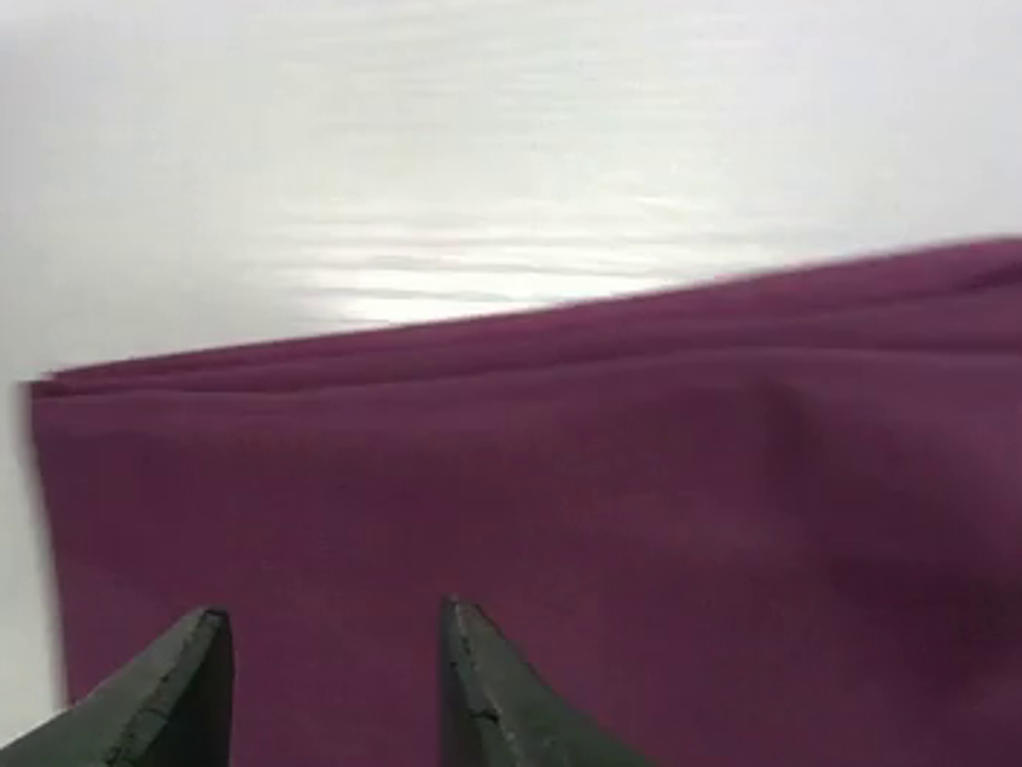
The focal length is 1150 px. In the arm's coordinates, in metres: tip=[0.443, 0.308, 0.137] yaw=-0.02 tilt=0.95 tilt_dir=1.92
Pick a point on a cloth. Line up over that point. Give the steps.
Cloth: at (852, 533)
Going straight down, the gripper lands at: (573, 568)
Offset right in the image ≈ 0.055 m
Offset up in the image ≈ 0.008 m
Image right, in the arm's axes = (cos(yaw), sin(yaw)) = (cos(-0.02), sin(-0.02)) = (1.000, -0.020)
Image up, in the arm's axes = (-sin(yaw), cos(yaw)) = (0.020, 1.000)
Move = offset right × image right + offset up × image up = 0.055 × (1.000, -0.020) + 0.008 × (0.020, 1.000) = (0.055, 0.007) m
Target = tip + move = (0.443, 0.308) + (0.055, 0.007) = (0.498, 0.315) m
Length of the move = √(0.055² + 0.007²) = 0.055 m
Lined up before moving (within 0.02 m)? 0.055 ≥ 0.02, so no
